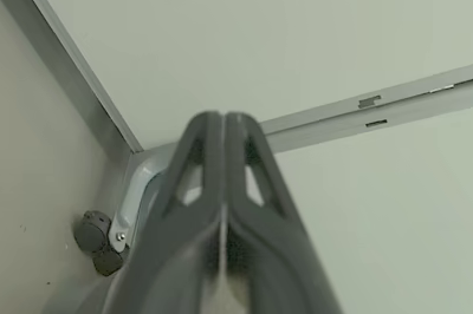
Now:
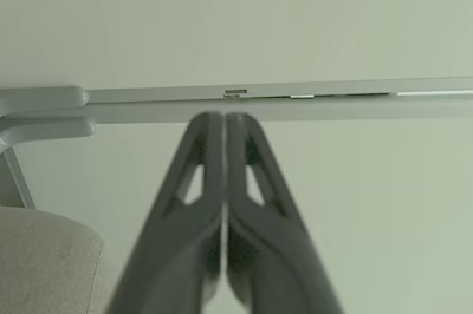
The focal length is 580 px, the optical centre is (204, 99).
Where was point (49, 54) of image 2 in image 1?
[186, 106]
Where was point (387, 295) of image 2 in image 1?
out of view
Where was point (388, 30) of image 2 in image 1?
out of view
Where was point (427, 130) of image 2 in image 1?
out of view
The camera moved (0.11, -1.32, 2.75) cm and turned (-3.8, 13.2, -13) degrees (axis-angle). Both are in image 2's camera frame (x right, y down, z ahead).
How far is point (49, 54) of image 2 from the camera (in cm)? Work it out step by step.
Same point in image 1: (186, 106)
Lens distortion: small
Corrected for the turn = (186, 106) rotated by (3.8, -13.2, 13) degrees = (53, 47)
Disparity in y = 47 - 54 = -7 px, too small to triangulate
Depth ≈ 89.1 cm
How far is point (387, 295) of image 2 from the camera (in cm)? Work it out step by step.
Same point in image 1: out of view, so can't triangulate
Depth ≈ 124.1 cm
